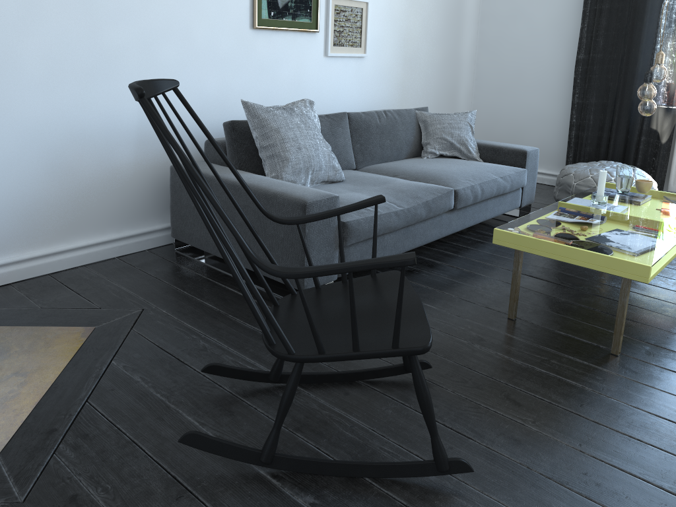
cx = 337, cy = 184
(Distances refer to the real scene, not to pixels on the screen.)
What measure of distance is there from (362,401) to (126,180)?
182 centimetres

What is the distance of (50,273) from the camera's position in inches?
111

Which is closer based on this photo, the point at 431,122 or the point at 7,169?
the point at 7,169

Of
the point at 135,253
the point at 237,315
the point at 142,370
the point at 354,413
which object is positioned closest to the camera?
the point at 354,413

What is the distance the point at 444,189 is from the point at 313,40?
1407mm

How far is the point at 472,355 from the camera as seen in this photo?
7.16 feet

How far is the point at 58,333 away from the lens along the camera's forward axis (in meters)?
2.23

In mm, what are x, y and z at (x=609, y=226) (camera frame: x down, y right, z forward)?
(648, 4135, 8849)

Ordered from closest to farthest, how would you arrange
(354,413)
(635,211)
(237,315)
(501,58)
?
(354,413) < (237,315) < (501,58) < (635,211)

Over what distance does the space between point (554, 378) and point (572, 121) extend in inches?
130

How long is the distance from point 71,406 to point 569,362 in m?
1.72

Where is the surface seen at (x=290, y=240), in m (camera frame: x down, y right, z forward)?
(0.24, -0.20, 2.51)

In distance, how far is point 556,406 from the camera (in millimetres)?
1884

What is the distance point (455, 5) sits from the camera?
511cm

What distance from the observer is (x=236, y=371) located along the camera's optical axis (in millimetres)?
1897

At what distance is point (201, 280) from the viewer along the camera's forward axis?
2.79 meters

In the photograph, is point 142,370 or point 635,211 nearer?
point 142,370

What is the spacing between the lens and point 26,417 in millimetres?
1728

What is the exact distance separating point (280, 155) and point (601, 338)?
5.47 ft

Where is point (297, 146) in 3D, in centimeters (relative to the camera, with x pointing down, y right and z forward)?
(-19, -21, 298)

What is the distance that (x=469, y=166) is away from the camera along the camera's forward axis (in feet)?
12.5

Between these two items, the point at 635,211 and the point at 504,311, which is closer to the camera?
the point at 504,311

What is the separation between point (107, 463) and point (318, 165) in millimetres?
1807
